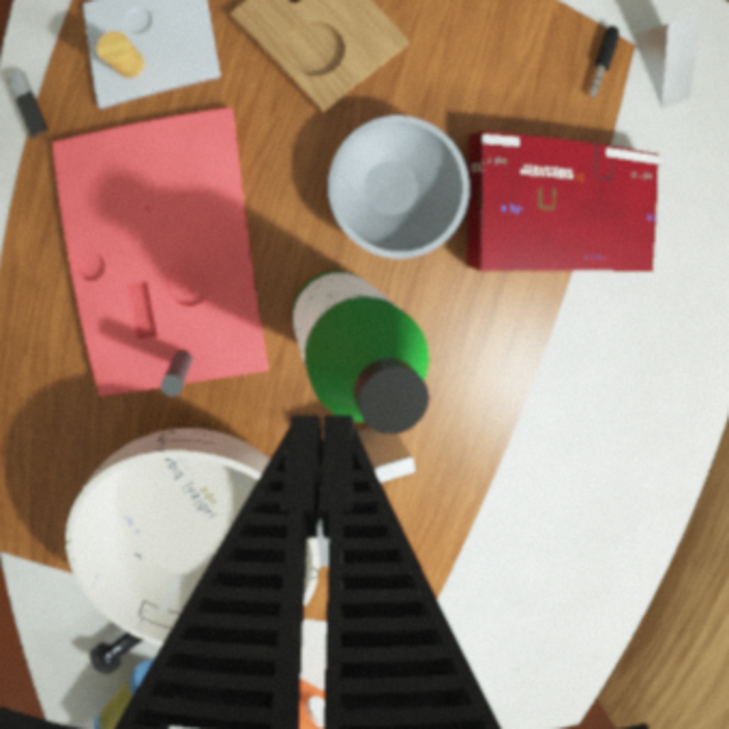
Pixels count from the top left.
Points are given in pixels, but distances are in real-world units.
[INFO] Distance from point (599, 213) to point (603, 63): 4.9 inches
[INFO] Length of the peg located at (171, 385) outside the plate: 2.2 inches
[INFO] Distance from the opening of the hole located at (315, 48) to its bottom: 0.3 inches
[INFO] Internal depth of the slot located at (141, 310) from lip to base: 0.3 inches
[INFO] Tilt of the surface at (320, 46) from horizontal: 0°
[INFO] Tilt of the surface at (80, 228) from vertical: 90°
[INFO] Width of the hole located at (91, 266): 0.8 inches
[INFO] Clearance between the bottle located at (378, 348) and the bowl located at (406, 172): 0.7 inches
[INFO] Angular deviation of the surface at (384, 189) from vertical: 90°
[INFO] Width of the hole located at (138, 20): 0.8 inches
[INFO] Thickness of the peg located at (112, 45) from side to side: 0.8 inches
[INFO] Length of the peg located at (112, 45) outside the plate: 1.9 inches
